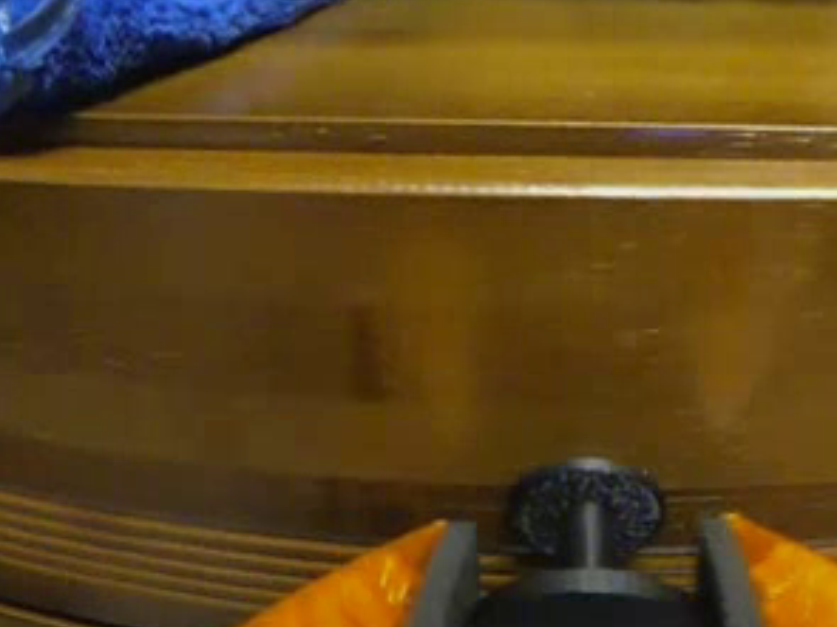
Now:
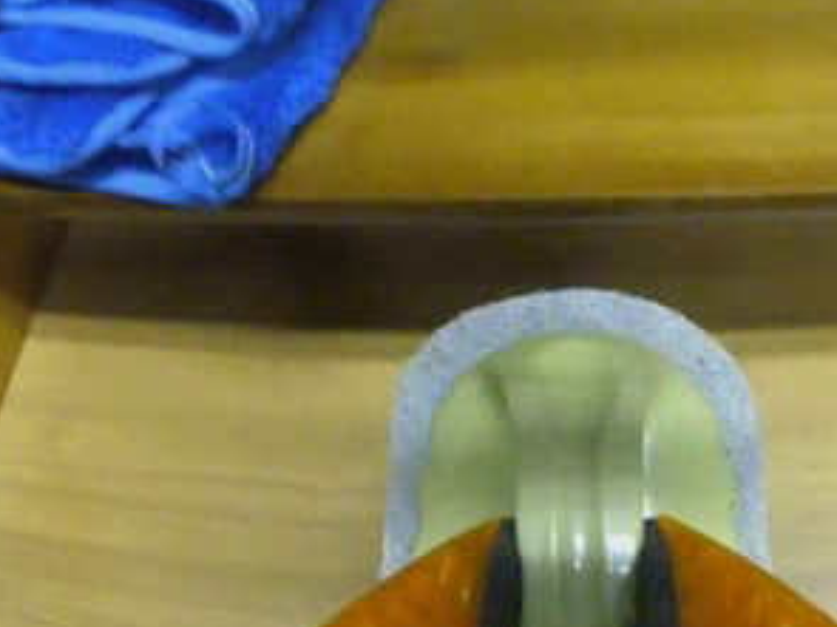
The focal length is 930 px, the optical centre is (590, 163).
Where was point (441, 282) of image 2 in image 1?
hidden
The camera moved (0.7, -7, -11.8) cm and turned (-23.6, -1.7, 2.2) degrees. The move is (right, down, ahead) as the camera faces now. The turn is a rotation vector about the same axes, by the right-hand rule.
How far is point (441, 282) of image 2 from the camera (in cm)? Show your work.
Match in image 1: hidden, so can't triangulate
Depth by eye ≈ 35.5 cm
